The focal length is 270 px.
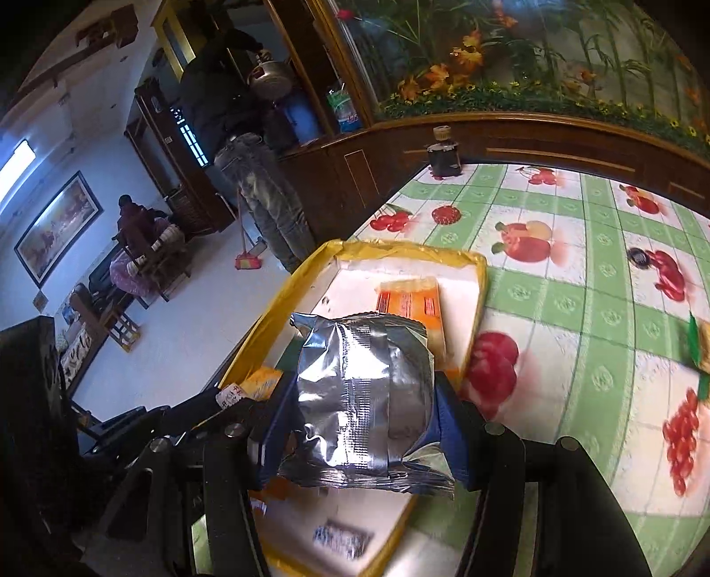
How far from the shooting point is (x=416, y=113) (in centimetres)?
102.9

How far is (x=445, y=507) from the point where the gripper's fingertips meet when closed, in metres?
0.113

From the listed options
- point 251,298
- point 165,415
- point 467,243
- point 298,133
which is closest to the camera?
point 165,415

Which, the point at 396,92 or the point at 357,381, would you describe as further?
the point at 396,92

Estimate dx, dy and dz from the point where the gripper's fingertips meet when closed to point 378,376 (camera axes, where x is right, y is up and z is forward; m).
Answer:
(0.005, 0.009, -0.027)

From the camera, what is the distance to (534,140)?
2.563ft

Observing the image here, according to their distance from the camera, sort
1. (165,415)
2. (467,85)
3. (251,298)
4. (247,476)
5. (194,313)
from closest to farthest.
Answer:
1. (247,476)
2. (165,415)
3. (467,85)
4. (251,298)
5. (194,313)

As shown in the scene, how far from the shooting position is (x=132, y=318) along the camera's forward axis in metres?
2.822

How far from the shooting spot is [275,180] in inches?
47.66

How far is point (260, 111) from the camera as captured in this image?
43.20 inches

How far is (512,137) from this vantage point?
0.833 meters

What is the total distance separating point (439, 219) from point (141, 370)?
9.151ft

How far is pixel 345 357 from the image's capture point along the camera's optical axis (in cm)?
10.7

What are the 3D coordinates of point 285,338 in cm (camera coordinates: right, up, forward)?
(-8.0, -3.7, 27.9)

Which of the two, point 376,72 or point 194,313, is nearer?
point 376,72

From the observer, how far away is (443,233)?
33.5 centimetres

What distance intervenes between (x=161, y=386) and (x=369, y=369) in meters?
2.272

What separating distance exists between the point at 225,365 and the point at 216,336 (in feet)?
5.617

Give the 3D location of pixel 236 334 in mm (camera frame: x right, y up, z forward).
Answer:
(-835, -202, 1681)

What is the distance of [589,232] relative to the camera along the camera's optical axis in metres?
0.245

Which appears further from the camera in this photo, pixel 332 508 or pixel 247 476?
pixel 332 508

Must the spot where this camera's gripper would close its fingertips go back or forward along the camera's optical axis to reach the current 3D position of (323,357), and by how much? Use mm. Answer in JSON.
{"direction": "back", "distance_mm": 20}

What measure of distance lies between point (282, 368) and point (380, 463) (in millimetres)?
192

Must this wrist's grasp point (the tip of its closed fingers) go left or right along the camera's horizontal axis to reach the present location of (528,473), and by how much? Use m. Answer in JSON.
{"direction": "right", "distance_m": 0.048}

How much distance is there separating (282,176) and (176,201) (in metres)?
3.545

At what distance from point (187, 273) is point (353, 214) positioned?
2.488 m

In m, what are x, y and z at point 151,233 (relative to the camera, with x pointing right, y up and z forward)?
(-2.488, 0.841, 2.448)
